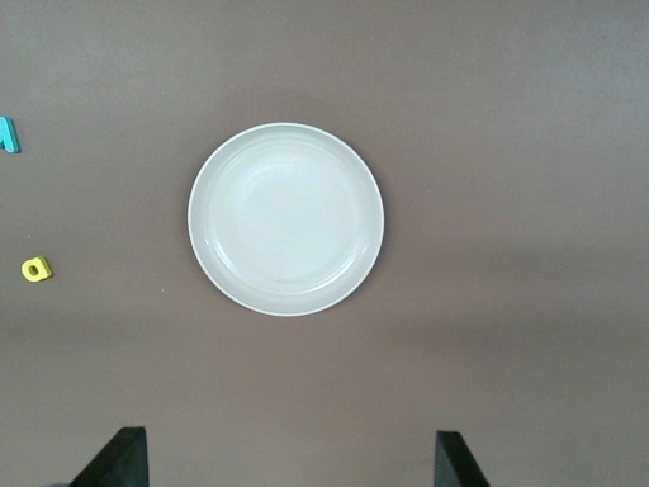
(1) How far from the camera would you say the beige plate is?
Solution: Looks like 0.519 m.
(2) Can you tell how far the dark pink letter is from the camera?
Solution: There isn't a dark pink letter in this view.
